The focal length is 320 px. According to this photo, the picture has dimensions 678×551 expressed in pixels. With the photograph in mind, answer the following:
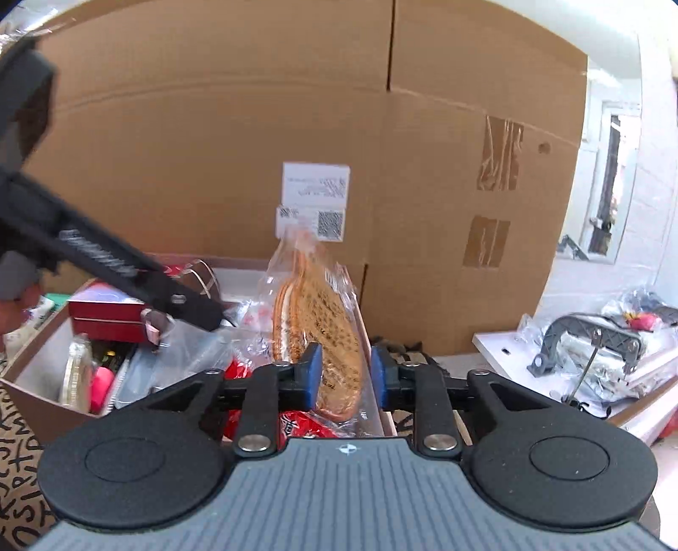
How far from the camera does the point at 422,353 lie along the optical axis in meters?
0.478

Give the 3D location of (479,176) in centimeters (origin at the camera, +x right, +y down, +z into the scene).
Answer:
(16.8, -12.8, 36.7)

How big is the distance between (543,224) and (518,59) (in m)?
0.248

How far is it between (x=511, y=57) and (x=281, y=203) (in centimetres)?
35.8

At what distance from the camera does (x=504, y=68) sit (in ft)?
1.007

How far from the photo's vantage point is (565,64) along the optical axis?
1.008ft

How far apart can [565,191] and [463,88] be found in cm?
23.5

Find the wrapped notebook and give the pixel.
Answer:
(326, 339)

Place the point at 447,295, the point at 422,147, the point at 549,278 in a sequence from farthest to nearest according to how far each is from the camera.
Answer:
the point at 549,278 → the point at 447,295 → the point at 422,147

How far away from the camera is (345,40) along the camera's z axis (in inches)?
10.89

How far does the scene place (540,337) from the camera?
0.458 m

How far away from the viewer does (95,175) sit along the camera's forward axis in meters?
0.291

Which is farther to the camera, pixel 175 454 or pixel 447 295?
pixel 447 295

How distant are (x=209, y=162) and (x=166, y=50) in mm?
156

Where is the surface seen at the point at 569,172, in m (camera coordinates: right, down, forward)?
(0.341, -0.161, 0.383)

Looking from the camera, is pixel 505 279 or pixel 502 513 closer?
pixel 502 513

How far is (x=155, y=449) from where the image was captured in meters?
0.048

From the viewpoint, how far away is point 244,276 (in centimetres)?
37.2
